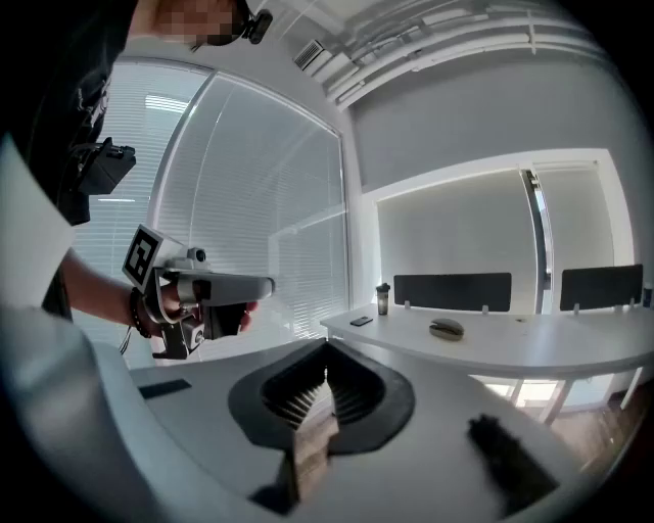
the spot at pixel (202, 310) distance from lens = 0.16 m
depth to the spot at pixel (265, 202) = 0.80 m
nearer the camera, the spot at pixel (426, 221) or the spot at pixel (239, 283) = The spot at pixel (239, 283)
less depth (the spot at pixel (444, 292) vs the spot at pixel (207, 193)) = The spot at pixel (207, 193)
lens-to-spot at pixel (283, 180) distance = 0.89 m
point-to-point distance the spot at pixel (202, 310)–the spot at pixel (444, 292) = 1.20 m
